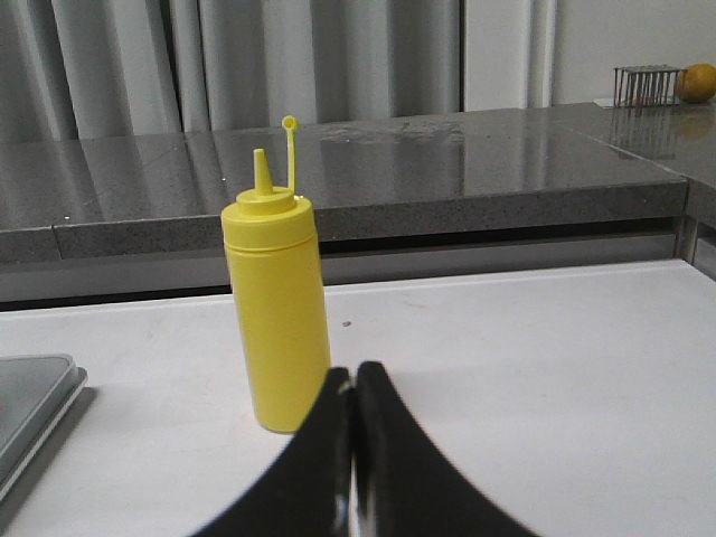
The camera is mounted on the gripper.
Q1. In this wrist-cam shot, is the tall yellow plastic squeeze bottle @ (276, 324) right of the fingers?
A1. No

Q2. Quick one: depth of the tall yellow plastic squeeze bottle? A rough figure will do.
A2. 0.36 m

